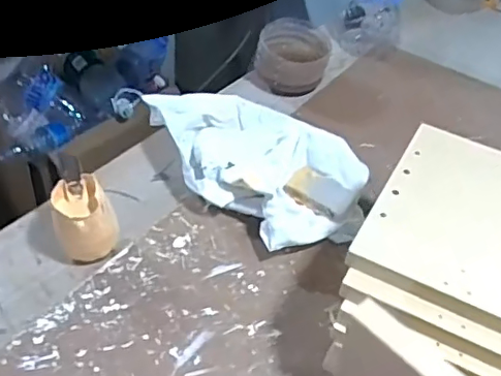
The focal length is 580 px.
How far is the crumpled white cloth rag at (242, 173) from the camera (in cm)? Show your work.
Edge pixels: (142, 95), (364, 186)
True span: about 28.0 cm
Span in the image = sqrt((364 - 142)^2 + (186 - 95)^2) = 240 px
Distance from the camera = focal length * true span / span in the image = 580 * 28.0 / 240 = 67.7 cm
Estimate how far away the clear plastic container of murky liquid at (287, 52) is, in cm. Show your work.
Edge pixels: (292, 17), (292, 95)
True span: about 11.3 cm
Span in the image = 95 - 17 = 78 px
Distance from the camera = focal length * true span / span in the image = 580 * 11.3 / 78 = 84.0 cm
